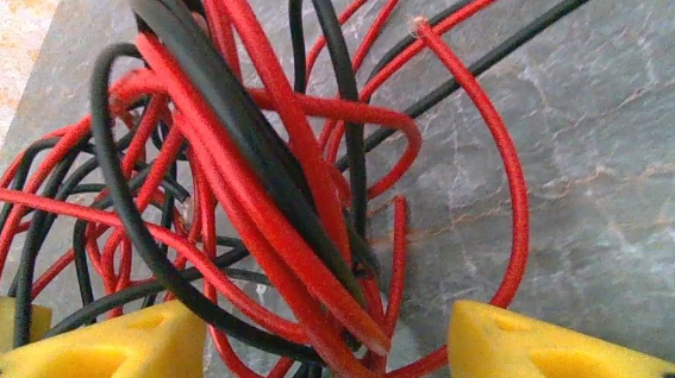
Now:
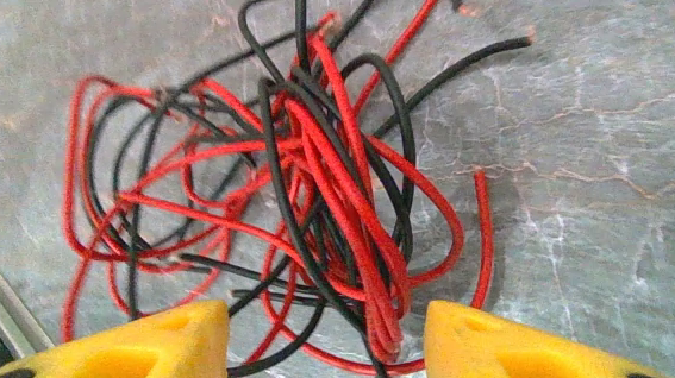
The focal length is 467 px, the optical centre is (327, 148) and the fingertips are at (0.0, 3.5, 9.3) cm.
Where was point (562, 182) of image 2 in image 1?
[660, 181]
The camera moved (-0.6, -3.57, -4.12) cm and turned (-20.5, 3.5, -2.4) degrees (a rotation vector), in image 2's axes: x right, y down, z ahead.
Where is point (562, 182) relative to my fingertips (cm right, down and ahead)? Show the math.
Match in image 1: (660, 181)
Lens distortion: small
With the camera's turn undone = (660, 181) rotated by (20.5, -3.5, 2.4) degrees = (631, 26)
Parallax in y = 26 - 182 = -156 px
Pixels from centre = 26 - 148 = -122 px
Depth = (focal length * move down - pixels from centre * move ahead) / parallax = (467 * (-3.57) - (-122) * (-4.12)) / (-156) = (-1667.19 - 502.64) / (-156) = -2169.83 / (-156) = 13.9 cm
Right of the camera = (x - centre x) * depth / focal length = (562 - 327) * 13.9 / 467 = 7.0 cm
Down from the camera = (y - centre y) * depth / focal length = (182 - 148) * 13.9 / 467 = 1.0 cm
From the fingertips = (right, down, depth) - fingertips = (7.0, 1.0, 13.9) - (0.0, 3.5, 9.3) = (7.0, -2.5, 4.6) cm
Between the fingers? no
